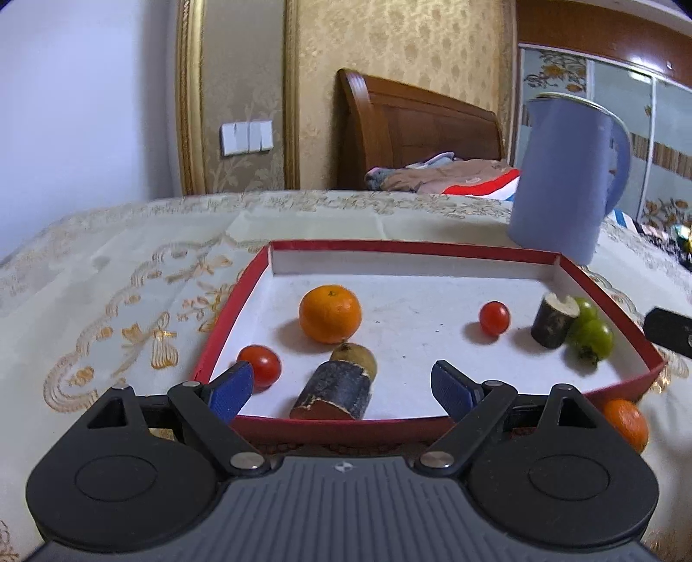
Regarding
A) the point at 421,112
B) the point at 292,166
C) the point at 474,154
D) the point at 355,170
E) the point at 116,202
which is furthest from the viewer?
the point at 474,154

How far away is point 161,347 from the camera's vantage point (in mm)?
207

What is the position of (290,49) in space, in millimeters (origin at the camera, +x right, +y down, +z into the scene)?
(-166, -756, 814)

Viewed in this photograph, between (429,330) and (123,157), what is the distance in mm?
888

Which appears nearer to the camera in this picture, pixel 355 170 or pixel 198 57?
pixel 198 57

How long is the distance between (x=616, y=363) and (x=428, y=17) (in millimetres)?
1912

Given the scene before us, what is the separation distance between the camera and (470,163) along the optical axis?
150.8cm

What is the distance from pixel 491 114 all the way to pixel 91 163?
257.5 cm

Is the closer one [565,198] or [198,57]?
[565,198]

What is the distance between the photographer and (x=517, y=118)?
284.5 centimetres

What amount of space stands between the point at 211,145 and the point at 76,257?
56.5cm

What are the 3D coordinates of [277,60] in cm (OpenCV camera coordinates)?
(-20.5, -70.9, 81.3)

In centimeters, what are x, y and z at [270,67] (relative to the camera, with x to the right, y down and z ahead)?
(-22.4, -67.8, 80.7)

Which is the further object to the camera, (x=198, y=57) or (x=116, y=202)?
(x=116, y=202)

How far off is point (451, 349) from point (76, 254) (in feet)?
1.618

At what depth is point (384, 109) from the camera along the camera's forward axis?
1181 millimetres

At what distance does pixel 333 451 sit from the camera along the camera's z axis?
149 mm

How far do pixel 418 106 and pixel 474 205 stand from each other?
1.061 metres

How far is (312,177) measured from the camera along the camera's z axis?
114.2 centimetres

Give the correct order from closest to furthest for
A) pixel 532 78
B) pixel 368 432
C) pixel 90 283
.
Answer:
pixel 368 432 < pixel 90 283 < pixel 532 78

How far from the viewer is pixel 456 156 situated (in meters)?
1.677

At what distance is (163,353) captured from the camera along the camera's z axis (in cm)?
20.3

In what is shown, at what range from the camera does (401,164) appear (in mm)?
1300
